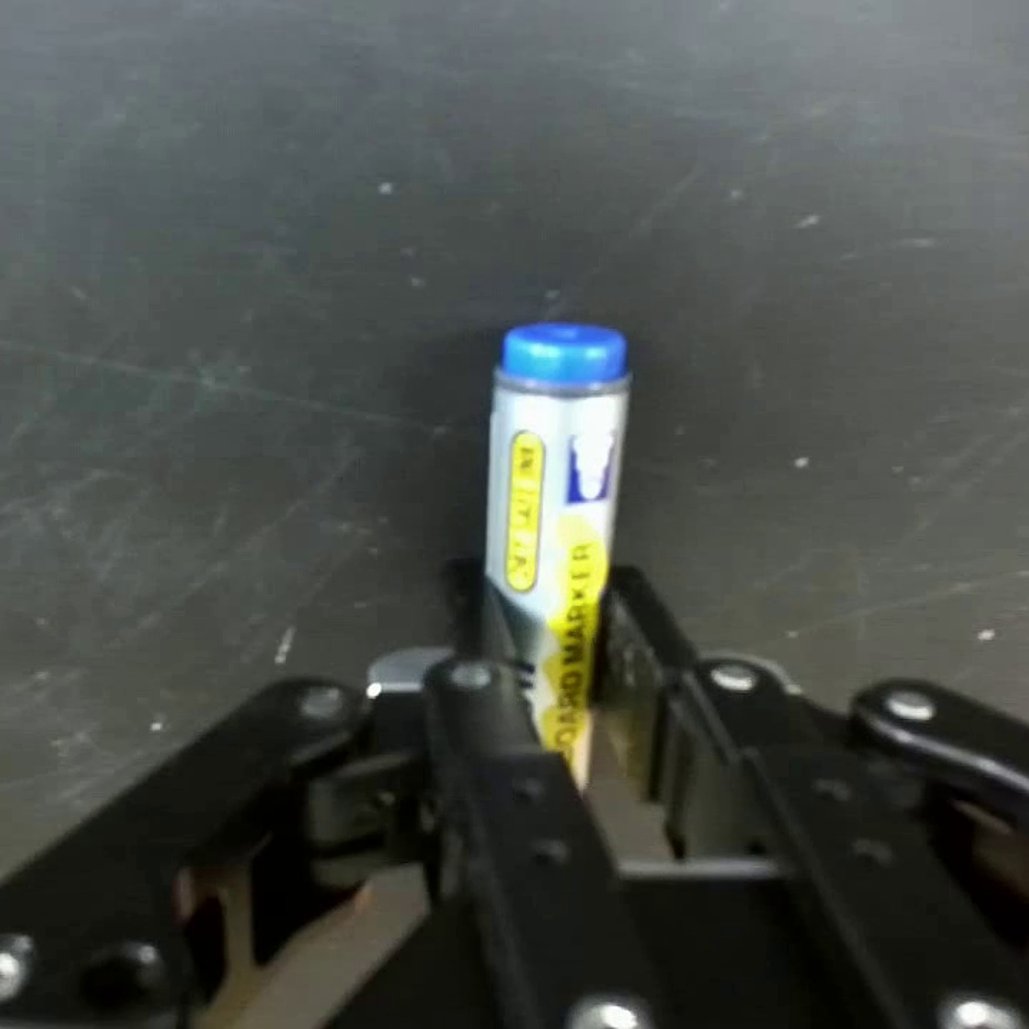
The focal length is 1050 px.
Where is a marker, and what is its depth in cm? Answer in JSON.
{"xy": [560, 376], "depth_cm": 14.5}
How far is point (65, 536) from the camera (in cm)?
17.8
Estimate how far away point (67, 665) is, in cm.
19.2
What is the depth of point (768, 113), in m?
0.148
